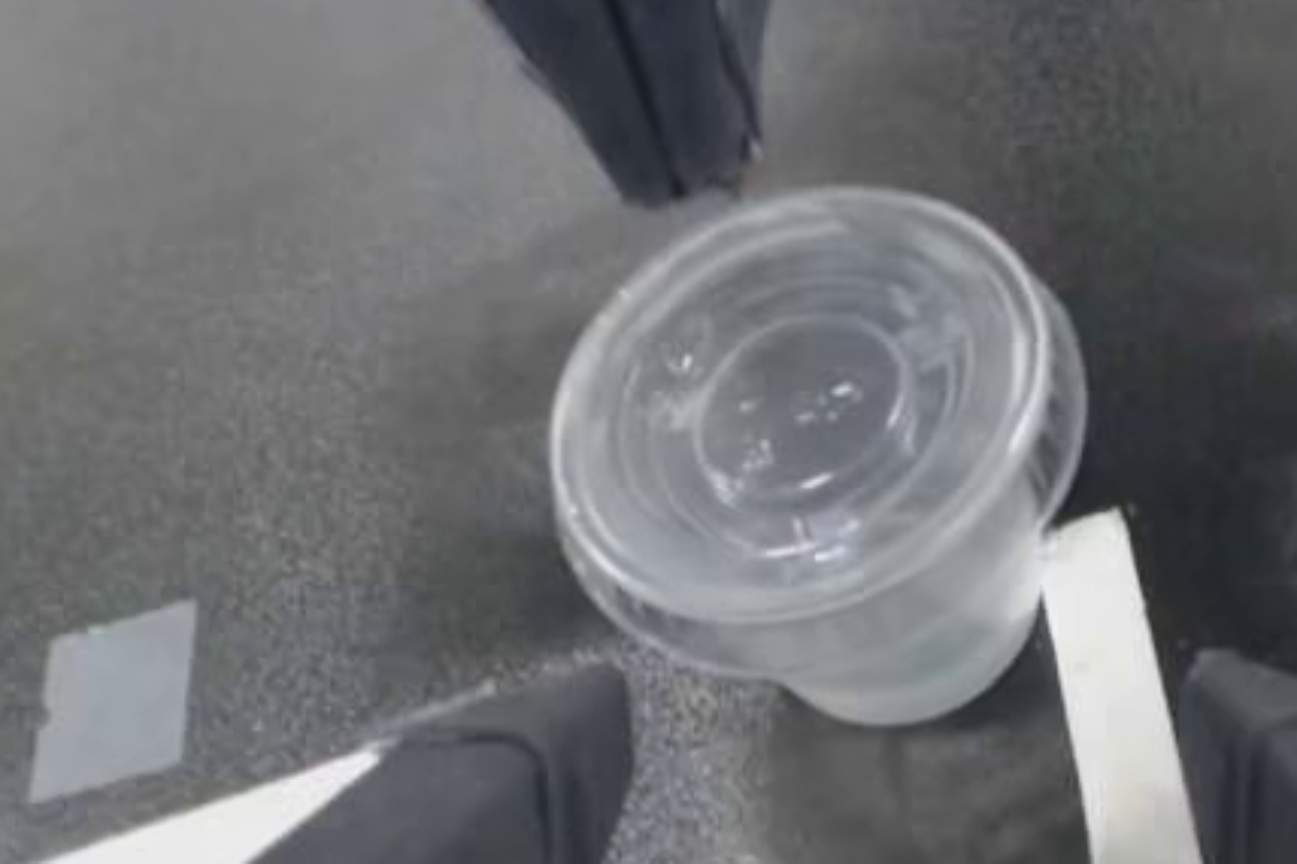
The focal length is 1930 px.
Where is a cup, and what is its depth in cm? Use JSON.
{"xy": [819, 438], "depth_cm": 14.7}
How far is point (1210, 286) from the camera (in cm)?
19.0
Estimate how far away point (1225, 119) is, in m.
0.201
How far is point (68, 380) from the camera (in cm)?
23.4
